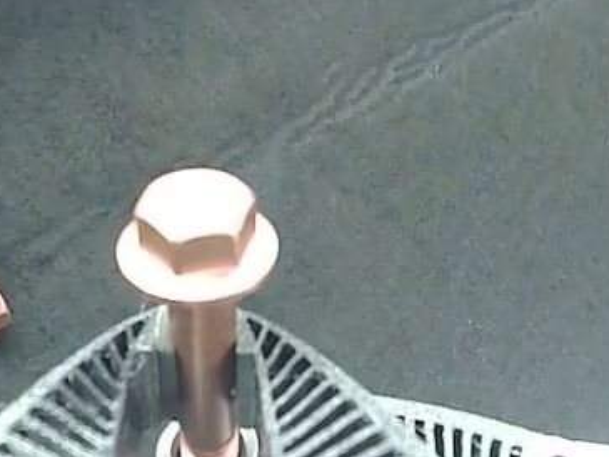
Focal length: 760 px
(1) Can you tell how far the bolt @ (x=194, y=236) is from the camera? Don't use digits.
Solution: Ten centimetres.
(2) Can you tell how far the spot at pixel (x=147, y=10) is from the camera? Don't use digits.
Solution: Thirty centimetres.
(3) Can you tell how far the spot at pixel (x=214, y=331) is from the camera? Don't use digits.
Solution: Twelve centimetres.
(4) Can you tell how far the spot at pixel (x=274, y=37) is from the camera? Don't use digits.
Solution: Thirty-two centimetres.
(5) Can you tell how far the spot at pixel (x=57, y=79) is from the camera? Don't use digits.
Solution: Twenty-seven centimetres.
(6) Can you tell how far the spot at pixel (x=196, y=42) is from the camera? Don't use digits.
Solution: Thirty centimetres.
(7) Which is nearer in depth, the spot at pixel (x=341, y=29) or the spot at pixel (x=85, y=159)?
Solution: The spot at pixel (x=85, y=159).
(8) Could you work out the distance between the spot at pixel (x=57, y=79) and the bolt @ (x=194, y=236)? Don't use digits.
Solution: Nineteen centimetres.
